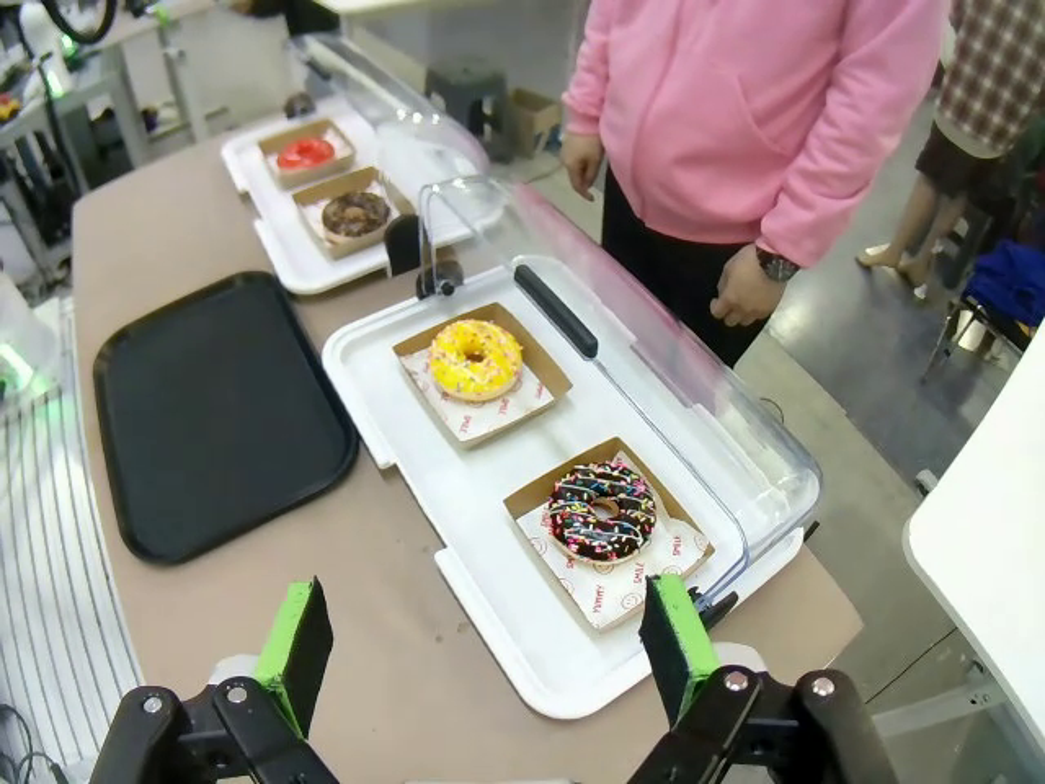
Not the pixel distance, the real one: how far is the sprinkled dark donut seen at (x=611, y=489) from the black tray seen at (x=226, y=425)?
I'd say 15.6 in.
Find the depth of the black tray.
I'd say 22.3 in.
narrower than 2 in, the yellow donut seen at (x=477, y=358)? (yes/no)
no
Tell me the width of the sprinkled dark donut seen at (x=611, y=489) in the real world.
3.7 in or so.
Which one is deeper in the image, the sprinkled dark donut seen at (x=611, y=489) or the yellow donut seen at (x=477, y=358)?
That's the yellow donut.
